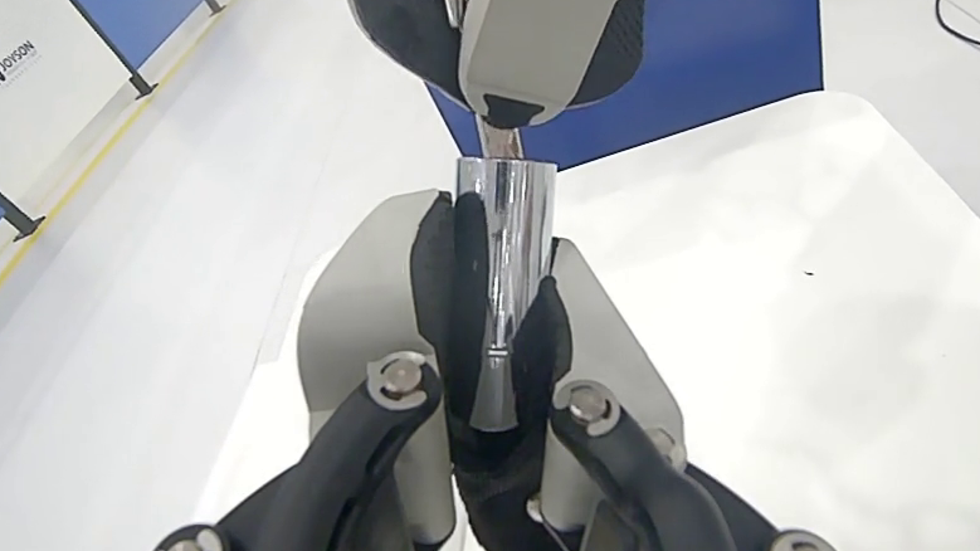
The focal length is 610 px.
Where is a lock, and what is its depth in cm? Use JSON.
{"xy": [505, 286], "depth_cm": 10.9}
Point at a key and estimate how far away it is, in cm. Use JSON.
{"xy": [497, 140], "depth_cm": 11.7}
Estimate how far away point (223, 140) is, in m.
2.84
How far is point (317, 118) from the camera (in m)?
2.58
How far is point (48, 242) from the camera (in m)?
2.80
